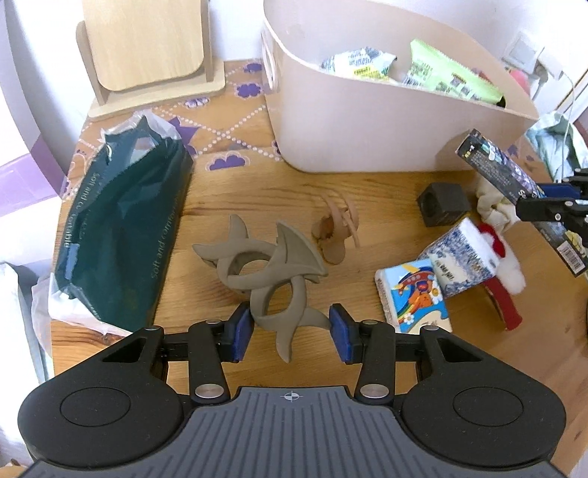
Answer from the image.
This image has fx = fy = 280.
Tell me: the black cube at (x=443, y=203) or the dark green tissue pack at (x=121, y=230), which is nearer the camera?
the dark green tissue pack
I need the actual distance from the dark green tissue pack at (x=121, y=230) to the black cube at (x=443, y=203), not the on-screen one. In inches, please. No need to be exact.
11 inches
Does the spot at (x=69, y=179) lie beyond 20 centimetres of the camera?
yes
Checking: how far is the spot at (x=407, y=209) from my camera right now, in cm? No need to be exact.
26 centimetres
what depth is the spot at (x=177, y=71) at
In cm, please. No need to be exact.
27 centimetres
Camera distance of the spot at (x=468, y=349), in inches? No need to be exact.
3 inches
